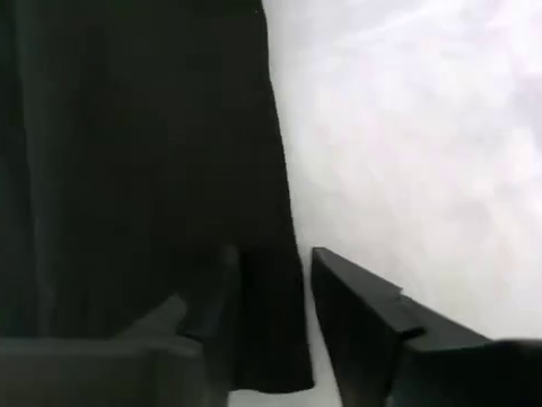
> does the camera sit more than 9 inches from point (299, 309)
no
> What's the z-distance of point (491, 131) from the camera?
Estimated at 12.2 centimetres.
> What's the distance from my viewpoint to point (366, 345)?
Roughly 7.4 centimetres from the viewpoint.
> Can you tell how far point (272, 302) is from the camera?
The camera is 11.1 centimetres from point (272, 302).
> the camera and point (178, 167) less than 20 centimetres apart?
yes
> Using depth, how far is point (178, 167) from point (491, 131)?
That's roughly 10.2 centimetres.
